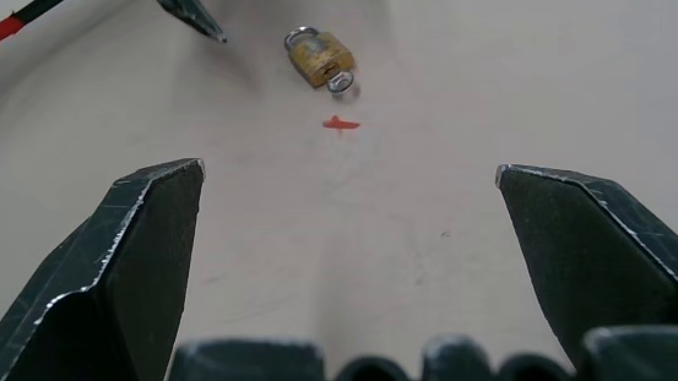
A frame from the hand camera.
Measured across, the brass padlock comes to 2.3 cm.
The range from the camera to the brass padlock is 22.4 cm.
